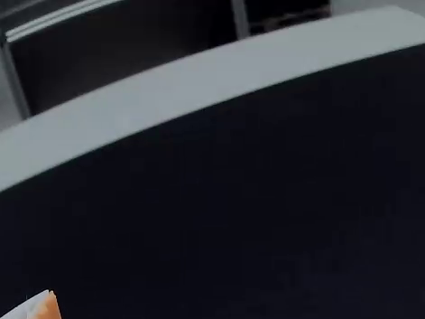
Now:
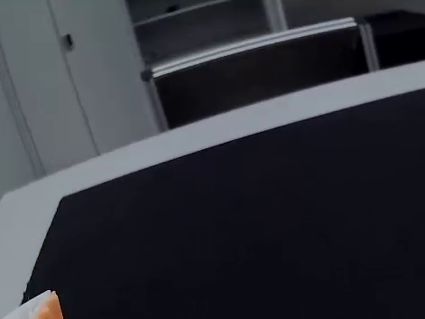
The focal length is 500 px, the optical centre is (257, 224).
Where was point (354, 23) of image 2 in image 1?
out of view
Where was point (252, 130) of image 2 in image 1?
[125, 124]
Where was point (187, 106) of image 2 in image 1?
[41, 71]
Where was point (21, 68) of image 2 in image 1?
out of view
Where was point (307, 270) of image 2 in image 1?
out of view
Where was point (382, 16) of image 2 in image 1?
out of view
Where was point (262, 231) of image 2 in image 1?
[178, 306]
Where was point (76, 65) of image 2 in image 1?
out of view
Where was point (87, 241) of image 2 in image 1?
out of view
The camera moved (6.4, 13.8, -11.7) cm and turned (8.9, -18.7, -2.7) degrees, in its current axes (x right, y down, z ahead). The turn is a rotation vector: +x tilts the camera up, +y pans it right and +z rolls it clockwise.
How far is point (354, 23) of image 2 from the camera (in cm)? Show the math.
Match in image 1: out of view, so can't triangulate
Depth ~ 159.7 cm
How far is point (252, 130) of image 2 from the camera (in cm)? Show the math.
Match in image 1: (125, 124)
Lens distortion: too large to triangulate
Depth ~ 94.2 cm
